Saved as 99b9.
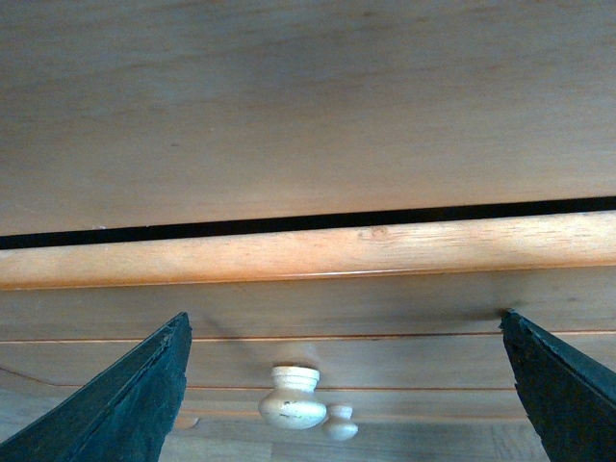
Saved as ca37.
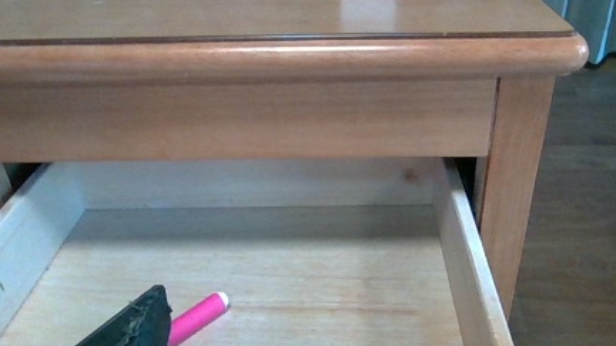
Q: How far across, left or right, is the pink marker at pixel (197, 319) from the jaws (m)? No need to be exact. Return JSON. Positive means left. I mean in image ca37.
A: {"left_m": 0.12}
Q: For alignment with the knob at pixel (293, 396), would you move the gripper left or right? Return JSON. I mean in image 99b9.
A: {"estimate": "left"}
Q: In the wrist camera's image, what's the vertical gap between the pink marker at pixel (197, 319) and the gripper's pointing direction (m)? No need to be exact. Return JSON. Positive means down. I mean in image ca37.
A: {"down_m": 0.24}
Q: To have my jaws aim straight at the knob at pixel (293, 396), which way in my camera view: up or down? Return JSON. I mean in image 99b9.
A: {"estimate": "down"}
